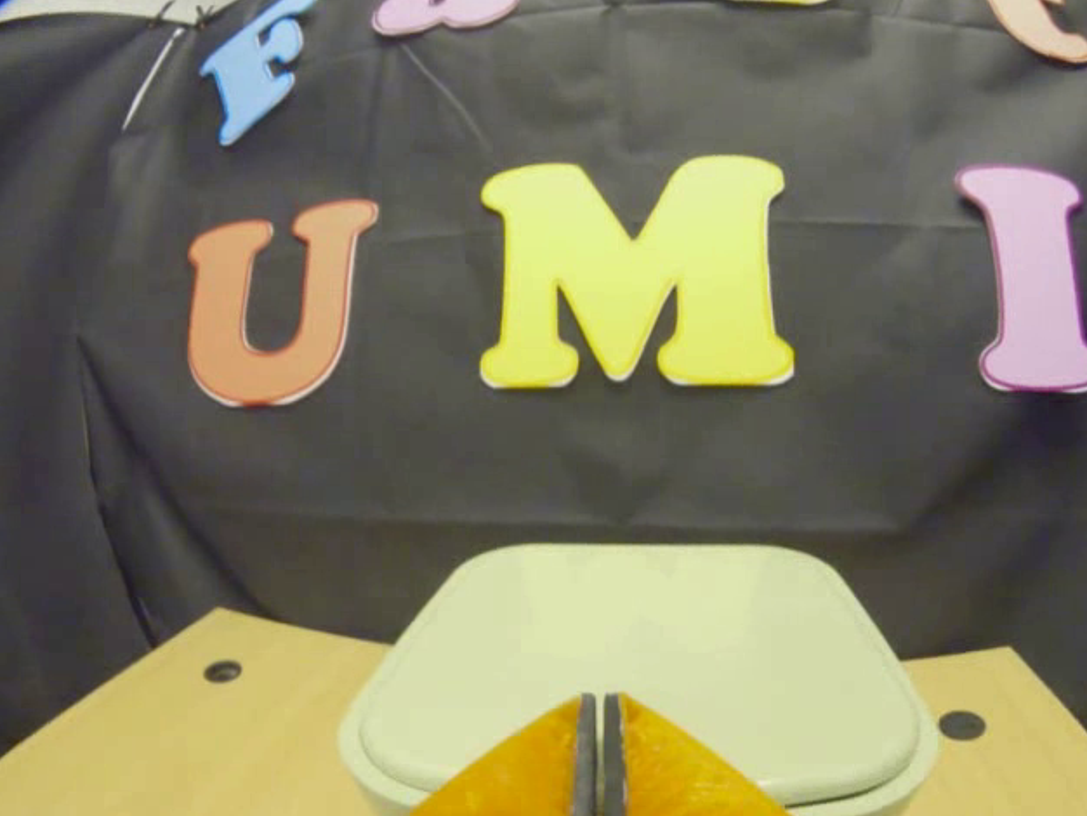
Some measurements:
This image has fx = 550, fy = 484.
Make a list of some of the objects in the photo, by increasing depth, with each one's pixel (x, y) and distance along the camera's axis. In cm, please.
- yellow letter M: [704, 242], 55.6 cm
- orange letter U: [223, 361], 61.1 cm

